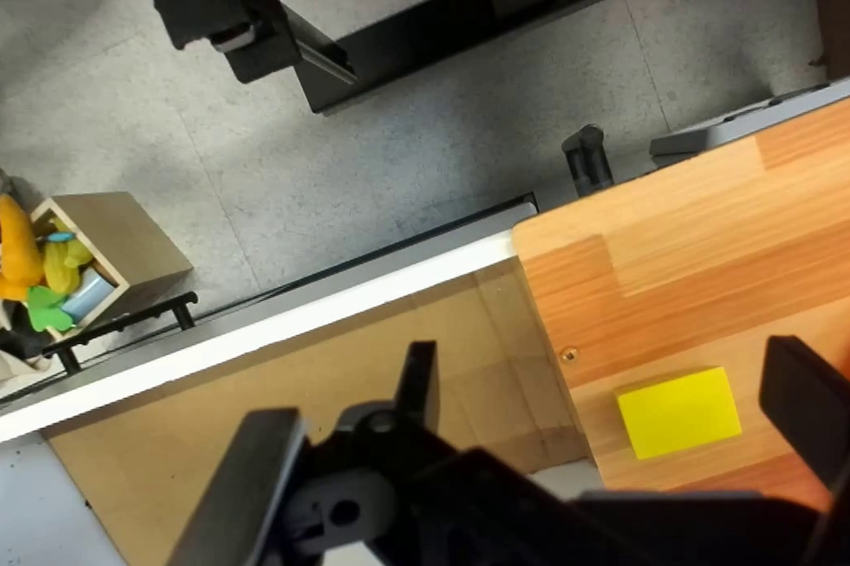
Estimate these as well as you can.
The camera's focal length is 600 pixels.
Can u tell how long the yellow block is
[A] 4.9 cm
[B] 3.0 cm
A
Tell me how far into the scene the yellow block sits, measured from the camera.
[A] 54.0 cm
[B] 26.9 cm
[C] 217.7 cm
[D] 108.4 cm
B
